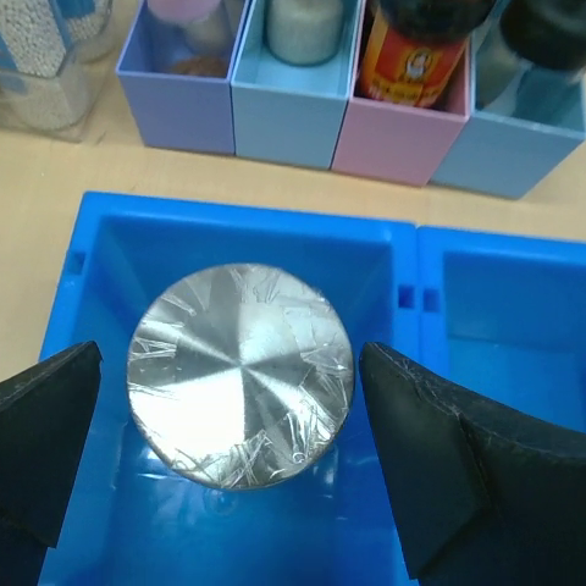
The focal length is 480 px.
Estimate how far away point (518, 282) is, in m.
0.23
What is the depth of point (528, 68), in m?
0.28
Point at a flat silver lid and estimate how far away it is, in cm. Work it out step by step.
Location: (242, 375)
Endpoints: (127, 376), (353, 376)
Size in pixels = 353 - 127 = 226 px
Physical size ≈ 6.2 cm
Depth = focal length · physical size / size in pixels = 480 · 6.2 / 226 = 13.2 cm
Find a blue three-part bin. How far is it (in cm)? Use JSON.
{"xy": [105, 233], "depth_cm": 21.4}
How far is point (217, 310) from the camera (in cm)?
13.9
